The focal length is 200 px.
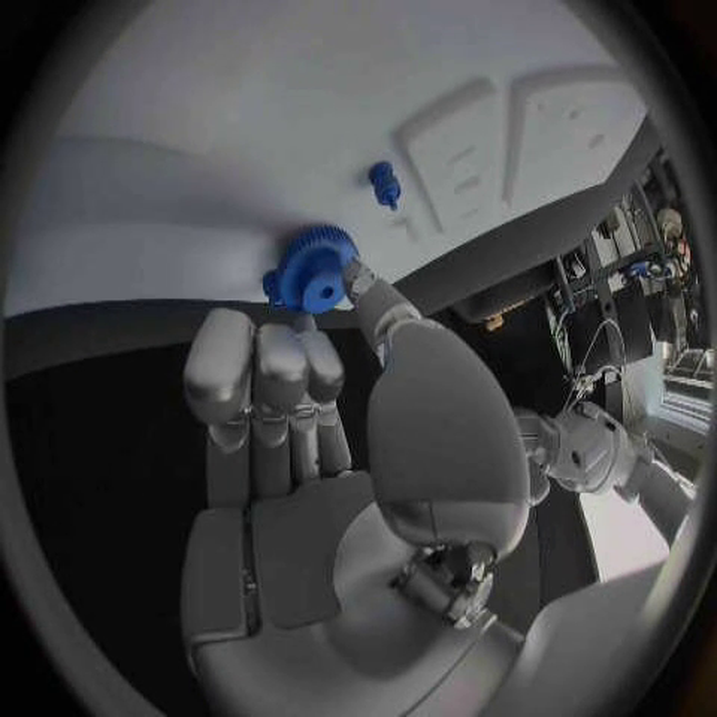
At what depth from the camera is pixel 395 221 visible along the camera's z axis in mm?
135

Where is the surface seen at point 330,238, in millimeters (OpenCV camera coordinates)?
(-14, -59, 116)

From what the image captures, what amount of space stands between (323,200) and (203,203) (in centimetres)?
6.3

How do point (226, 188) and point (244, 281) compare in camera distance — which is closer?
point (226, 188)

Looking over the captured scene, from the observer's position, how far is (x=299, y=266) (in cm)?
12.0

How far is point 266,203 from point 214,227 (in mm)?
30

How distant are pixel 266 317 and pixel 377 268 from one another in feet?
0.43

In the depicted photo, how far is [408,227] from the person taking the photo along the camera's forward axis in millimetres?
146

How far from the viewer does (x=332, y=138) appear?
66mm

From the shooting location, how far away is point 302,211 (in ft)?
0.33

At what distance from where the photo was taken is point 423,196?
0.372 feet

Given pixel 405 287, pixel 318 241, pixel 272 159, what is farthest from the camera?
pixel 405 287

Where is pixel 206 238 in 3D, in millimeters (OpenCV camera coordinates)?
(-81, -53, 87)

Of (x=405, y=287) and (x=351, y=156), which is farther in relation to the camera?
(x=405, y=287)

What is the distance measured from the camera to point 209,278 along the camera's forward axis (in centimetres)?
11.7

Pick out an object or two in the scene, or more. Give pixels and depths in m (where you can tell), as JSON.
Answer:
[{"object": "small blue peg", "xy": [387, 184], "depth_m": 0.086}, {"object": "gear", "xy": [309, 268], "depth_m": 0.119}, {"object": "board", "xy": [224, 121]}]

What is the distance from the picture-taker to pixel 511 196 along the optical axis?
0.12 meters

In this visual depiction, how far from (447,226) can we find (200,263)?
18.5cm
